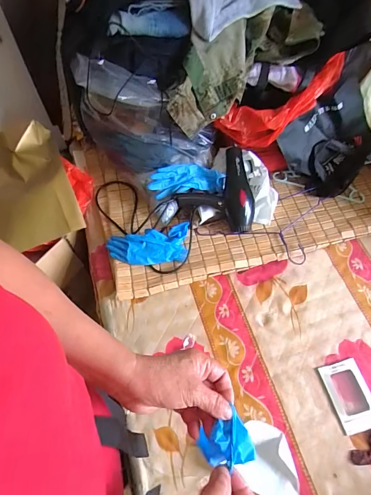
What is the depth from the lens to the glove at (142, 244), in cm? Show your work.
Edge pixels: (105, 246), (188, 229)
Real size across the view ≈ 22.8 cm
Apparent size = √((188 - 105)² + (246 - 229)²) = 85 px
Focal length ≈ 320 px
Depth = focal length · real size / apparent size = 320 · 22.8 / 85 = 85.8 cm
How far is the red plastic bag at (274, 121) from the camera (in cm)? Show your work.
Edge pixels: (214, 126), (344, 60)
Real size across the view ≈ 38.0 cm
Apparent size = √((344 - 214)² + (126 - 60)²) = 146 px
Depth = focal length · real size / apparent size = 320 · 38.0 / 146 = 83.3 cm
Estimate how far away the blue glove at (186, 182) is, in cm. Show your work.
Edge pixels: (147, 185), (225, 176)
Real size across the view ≈ 21.7 cm
Apparent size = √((225 - 147)² + (185 - 176)²) = 79 px
Depth = focal length · real size / apparent size = 320 · 21.7 / 79 = 87.9 cm
